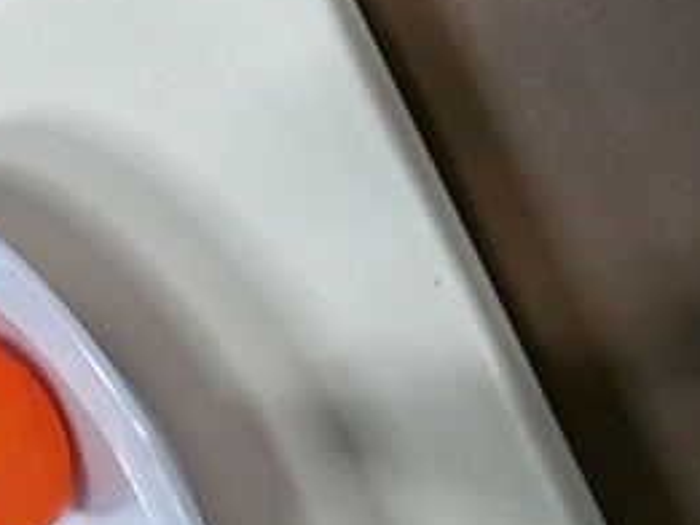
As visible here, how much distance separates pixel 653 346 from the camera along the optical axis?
0.592ft

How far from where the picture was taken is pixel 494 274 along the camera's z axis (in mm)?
196

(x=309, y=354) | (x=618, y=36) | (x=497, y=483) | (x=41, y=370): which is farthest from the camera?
(x=41, y=370)

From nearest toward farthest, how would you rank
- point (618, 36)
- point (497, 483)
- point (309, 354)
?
point (618, 36)
point (497, 483)
point (309, 354)

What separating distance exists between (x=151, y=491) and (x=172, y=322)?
5.1cm

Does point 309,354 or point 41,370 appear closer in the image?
point 309,354

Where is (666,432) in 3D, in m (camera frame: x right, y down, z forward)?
(0.054, 0.029, 0.186)

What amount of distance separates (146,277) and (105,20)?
6.7cm

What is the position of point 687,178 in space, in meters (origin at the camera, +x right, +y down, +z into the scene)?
(0.052, -0.013, 0.165)

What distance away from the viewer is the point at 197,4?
21.3 cm

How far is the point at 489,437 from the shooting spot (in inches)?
8.13

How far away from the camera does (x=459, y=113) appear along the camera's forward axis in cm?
18.7

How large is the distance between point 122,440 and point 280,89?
0.287ft

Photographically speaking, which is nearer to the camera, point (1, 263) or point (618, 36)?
point (618, 36)

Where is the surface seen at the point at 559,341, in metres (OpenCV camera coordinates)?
(0.038, 0.014, 0.193)

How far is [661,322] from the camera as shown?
178 millimetres

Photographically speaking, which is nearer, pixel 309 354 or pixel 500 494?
pixel 500 494

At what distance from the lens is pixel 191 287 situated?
25.4 centimetres

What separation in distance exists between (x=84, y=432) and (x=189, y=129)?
0.106 metres

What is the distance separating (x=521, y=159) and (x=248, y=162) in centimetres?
6.5

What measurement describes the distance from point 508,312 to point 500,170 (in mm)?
28

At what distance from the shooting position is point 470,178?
19.1 centimetres

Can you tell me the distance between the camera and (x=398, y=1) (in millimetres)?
187
